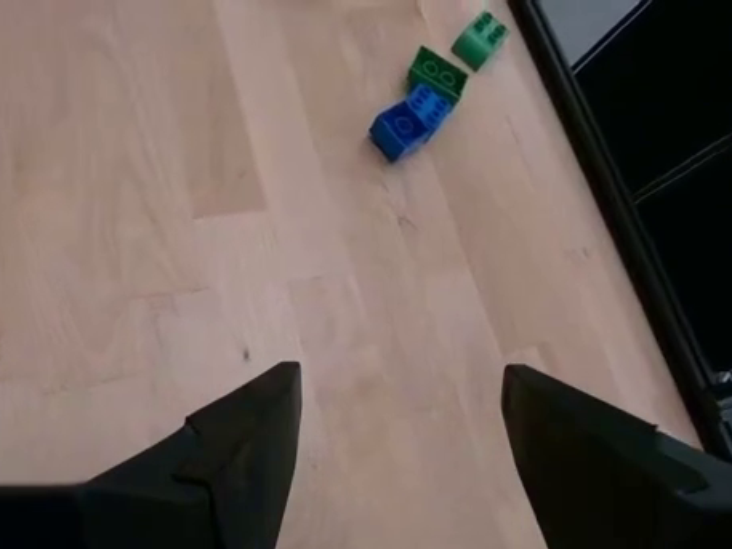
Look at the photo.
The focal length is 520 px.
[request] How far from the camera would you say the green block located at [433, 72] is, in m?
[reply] About 0.416 metres
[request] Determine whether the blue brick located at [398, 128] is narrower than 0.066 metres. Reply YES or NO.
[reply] YES
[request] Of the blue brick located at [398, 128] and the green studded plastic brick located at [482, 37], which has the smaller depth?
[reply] The blue brick
